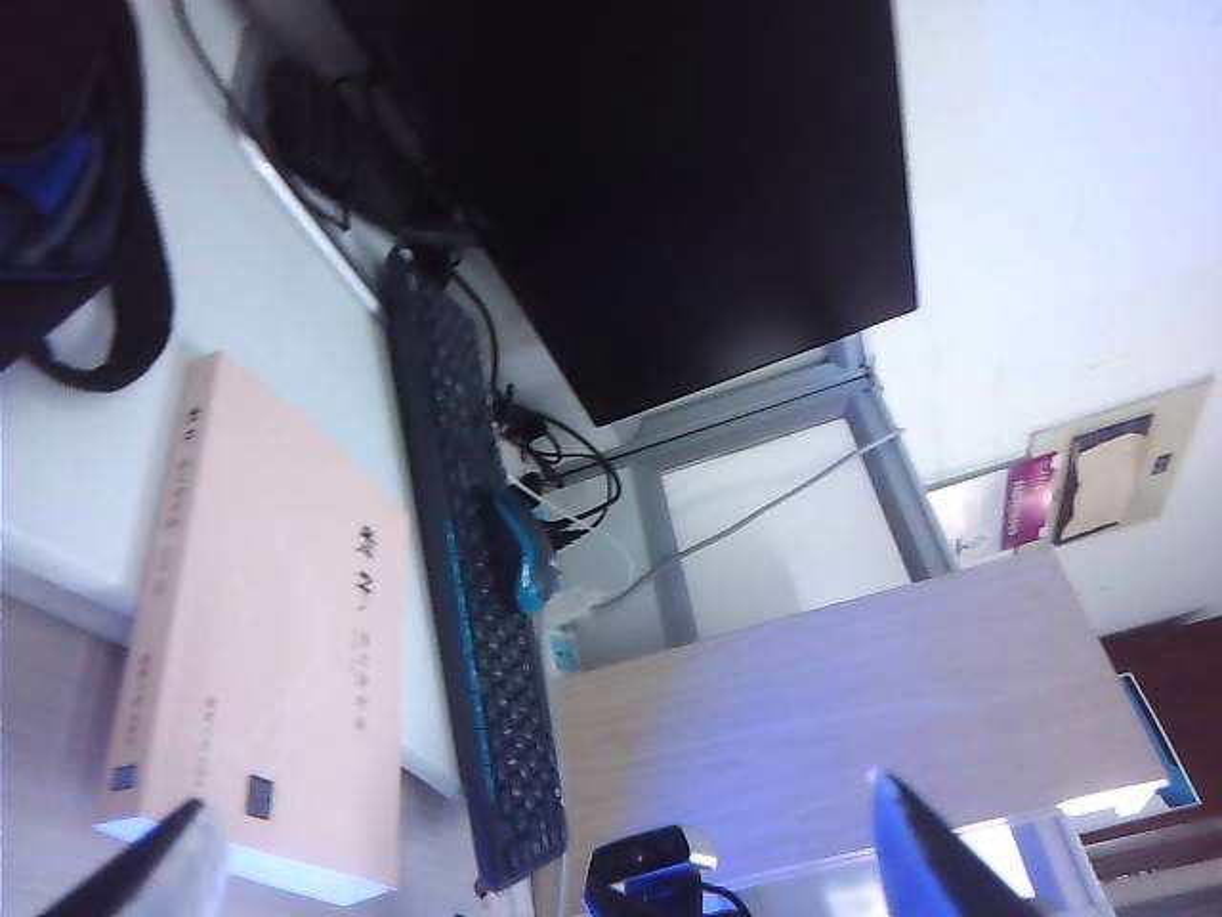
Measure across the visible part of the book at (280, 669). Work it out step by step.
Physical span ≈ 21.2 cm
Opposite edges: (241, 875), (325, 436)
Apparent span = √((325 - 241)² + (875 - 436)²) = 447 px
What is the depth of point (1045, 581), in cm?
73.0
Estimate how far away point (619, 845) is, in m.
0.52
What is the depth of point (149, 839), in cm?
8.5
